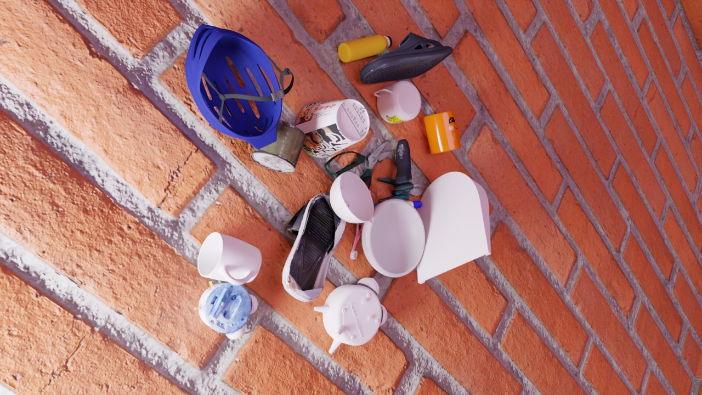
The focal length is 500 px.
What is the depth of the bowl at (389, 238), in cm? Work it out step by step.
Opposite edges: (393, 198), (393, 277)
Real size ≈ 18.1 cm
Apparent size = 277 − 198 = 79 px
Distance = focal length × real size / apparent size = 500 × 18.1 / 79 = 114.6 cm
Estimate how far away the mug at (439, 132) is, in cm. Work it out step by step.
Opposite edges: (438, 113), (446, 151)
Real size ≈ 10.1 cm
Apparent size = √((446 − 438)² + (151 − 113)²) = 39 px
Distance = focal length × real size / apparent size = 500 × 10.1 / 39 = 129.5 cm
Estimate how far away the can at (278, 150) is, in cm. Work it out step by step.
Opposite edges: (291, 125), (269, 169)
Real size ≈ 9.6 cm
Apparent size = √((291 − 269)² + (169 − 125)²) = 49 px
Distance = focal length × real size / apparent size = 500 × 9.6 / 49 = 98.0 cm
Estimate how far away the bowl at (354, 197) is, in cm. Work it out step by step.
Opposite edges: (350, 172), (351, 223)
Real size ≈ 10.9 cm
Apparent size = √((351 − 350)² + (223 − 172)²) = 51 px
Distance = focal length × real size / apparent size = 500 × 10.9 / 51 = 106.9 cm
